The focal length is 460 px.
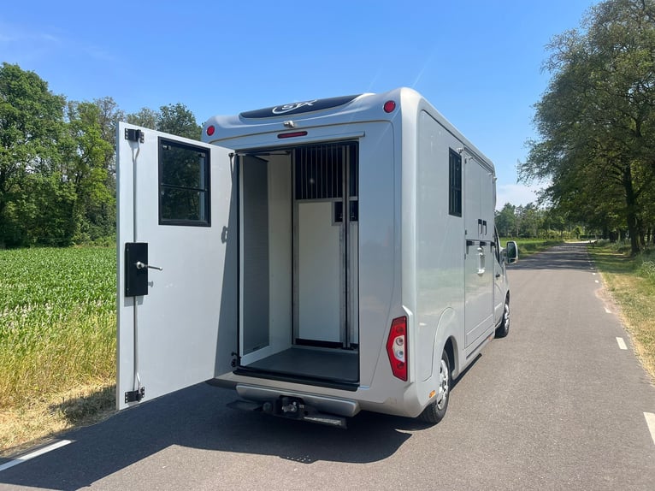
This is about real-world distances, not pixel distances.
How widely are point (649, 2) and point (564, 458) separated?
3124 cm

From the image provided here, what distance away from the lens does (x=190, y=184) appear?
3787 mm

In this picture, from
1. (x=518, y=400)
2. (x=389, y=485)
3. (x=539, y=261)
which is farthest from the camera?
(x=539, y=261)

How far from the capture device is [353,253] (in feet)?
17.8

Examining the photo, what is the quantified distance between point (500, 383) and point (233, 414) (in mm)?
3261

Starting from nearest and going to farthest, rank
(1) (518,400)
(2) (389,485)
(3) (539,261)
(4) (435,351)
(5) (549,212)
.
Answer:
1. (2) (389,485)
2. (4) (435,351)
3. (1) (518,400)
4. (3) (539,261)
5. (5) (549,212)

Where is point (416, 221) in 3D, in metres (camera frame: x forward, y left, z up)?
(3.62, -0.70, 0.19)

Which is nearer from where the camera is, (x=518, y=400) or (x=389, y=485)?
(x=389, y=485)

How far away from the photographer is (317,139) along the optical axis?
3922 millimetres

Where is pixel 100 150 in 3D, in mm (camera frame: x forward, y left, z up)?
(48250, 23785, 9899)

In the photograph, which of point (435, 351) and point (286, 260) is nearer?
point (435, 351)

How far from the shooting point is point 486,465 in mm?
3596

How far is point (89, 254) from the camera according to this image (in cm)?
3272

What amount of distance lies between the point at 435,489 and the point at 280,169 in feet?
11.5

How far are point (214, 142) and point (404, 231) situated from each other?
209 cm

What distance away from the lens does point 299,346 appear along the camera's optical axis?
5.49 meters

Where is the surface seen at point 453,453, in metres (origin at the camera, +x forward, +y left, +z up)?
(3.80, -1.04, -1.72)

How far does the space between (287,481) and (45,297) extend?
10215 millimetres

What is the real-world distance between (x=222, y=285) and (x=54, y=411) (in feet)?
7.70

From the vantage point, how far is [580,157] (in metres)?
28.7

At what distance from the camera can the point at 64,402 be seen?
496 centimetres

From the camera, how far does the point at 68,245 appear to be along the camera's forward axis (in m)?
46.8

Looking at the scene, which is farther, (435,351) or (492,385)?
(492,385)
